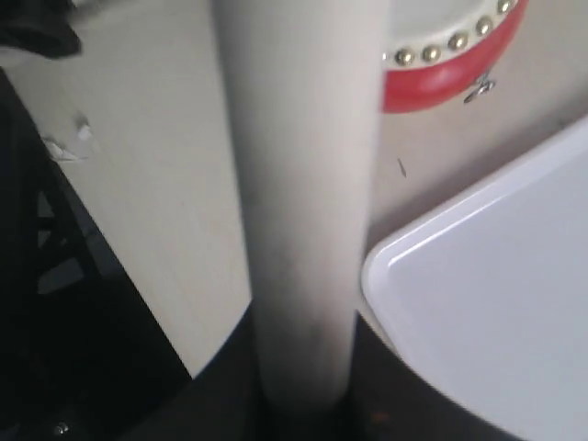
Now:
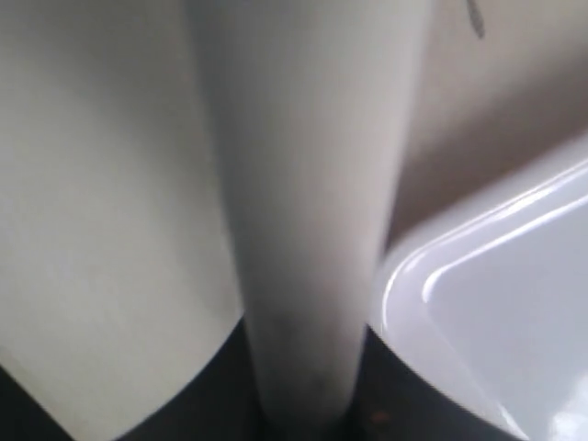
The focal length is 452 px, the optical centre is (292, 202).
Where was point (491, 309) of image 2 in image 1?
[419, 282]
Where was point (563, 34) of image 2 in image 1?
[435, 170]
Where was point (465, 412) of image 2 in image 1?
on the gripper
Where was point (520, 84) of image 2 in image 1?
[422, 186]
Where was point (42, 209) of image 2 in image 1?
[213, 233]
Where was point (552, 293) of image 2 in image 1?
[443, 274]
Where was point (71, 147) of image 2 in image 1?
[236, 204]
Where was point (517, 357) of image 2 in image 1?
[431, 307]
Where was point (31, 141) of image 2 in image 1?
[218, 201]
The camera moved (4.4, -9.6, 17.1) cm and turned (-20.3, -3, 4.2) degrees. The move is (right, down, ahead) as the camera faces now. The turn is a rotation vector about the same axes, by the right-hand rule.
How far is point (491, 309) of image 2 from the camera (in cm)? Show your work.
Match in image 1: (419, 282)
Lens distortion: small
With the camera's turn undone = (419, 282) rotated by (20.3, 3, -4.2) degrees = (445, 110)
Disparity in y = 110 - 309 = -199 px
Pixels from centre = 110 - 202 = -92 px
Depth = (focal length · move down - pixels from centre · move ahead) / disparity = (452 · (-9.6) - (-92) · 17.1) / (-199) = (-4339.2 - (-1573.2)) / (-199) = -2766 / (-199) = 13.9 cm
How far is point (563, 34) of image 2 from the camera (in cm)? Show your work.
Match in image 1: (435, 170)
Lens distortion: small
With the camera's turn undone = (435, 170) rotated by (20.3, 3, -4.2) degrees = (468, -18)
Disparity in x = 468 - 563 = -95 px
Pixels from centre = 468 - 292 = 176 px
Depth = (focal length · move right - pixels from centre · move ahead) / disparity = (452 · 4.4 - 176 · 17.1) / (-95) = (1988.8 - 3009.6) / (-95) = -1020.8 / (-95) = 10.7 cm
